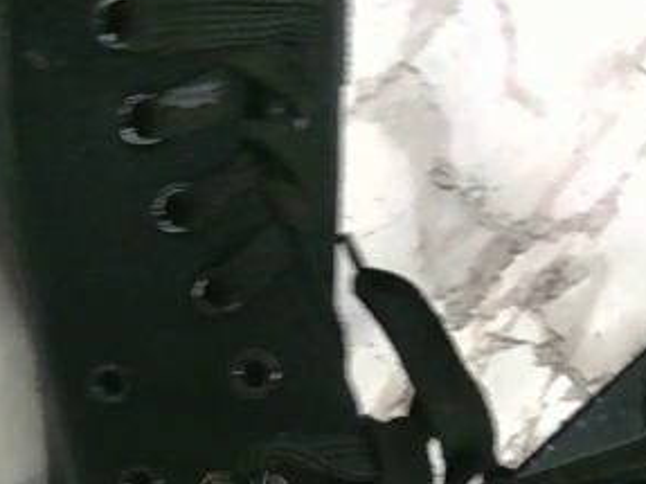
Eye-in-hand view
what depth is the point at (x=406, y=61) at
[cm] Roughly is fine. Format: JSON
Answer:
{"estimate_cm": 28}
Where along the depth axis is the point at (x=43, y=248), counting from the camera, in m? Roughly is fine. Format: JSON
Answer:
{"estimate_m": 0.17}
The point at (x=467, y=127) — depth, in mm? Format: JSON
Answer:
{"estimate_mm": 304}
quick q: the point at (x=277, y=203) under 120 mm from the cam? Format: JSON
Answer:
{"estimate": false}
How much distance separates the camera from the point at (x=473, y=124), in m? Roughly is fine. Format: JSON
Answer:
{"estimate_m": 0.31}
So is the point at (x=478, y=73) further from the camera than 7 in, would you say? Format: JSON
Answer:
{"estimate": true}
